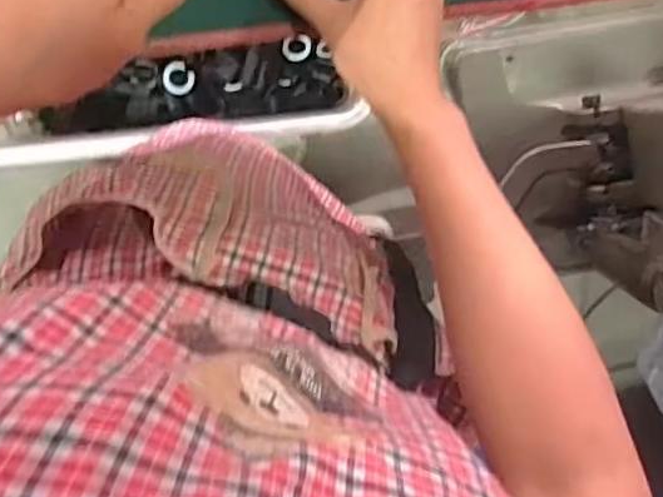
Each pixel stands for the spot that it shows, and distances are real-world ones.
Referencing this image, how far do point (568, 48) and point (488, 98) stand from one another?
0.16m

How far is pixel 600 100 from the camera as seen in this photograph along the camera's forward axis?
1127mm

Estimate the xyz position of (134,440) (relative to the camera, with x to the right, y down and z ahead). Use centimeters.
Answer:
(-5.5, 5.4, 22.2)

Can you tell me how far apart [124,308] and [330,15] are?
213mm

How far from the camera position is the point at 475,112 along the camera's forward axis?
4.037 feet

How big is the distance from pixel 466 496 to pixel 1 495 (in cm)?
15.0

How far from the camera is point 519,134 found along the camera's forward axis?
1215mm

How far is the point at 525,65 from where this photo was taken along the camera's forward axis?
119.2 centimetres

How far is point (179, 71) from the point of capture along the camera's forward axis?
3.753ft

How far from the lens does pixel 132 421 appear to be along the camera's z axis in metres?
0.23

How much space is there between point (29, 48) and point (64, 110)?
93.6cm

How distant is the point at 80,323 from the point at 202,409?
0.191ft

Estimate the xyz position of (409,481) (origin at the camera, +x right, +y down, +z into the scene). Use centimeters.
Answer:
(2.8, 7.8, 25.9)

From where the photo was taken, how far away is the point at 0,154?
3.759ft

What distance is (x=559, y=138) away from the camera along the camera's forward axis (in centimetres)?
118.2

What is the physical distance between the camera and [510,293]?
366 mm

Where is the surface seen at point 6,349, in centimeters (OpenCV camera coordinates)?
(-10.2, 3.1, 24.7)
